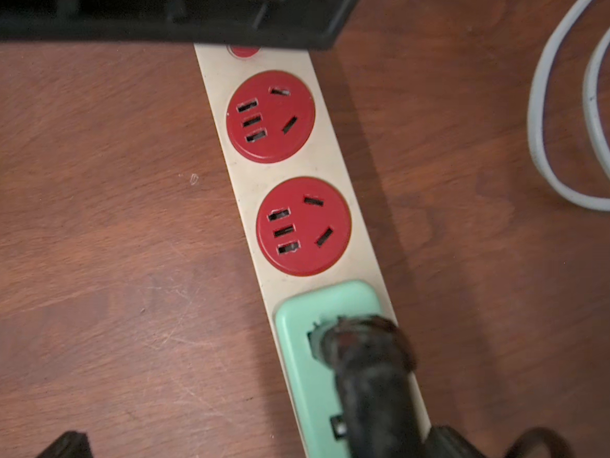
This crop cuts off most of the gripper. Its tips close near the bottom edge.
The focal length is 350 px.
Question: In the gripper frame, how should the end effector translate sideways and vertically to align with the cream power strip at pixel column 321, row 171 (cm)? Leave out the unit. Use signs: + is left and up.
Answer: [-2.1, 5.5]

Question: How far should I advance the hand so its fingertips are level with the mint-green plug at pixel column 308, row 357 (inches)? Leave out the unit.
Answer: 1.0

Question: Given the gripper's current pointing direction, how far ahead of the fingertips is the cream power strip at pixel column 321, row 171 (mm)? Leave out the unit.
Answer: 64

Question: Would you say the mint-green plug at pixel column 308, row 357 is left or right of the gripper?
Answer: right

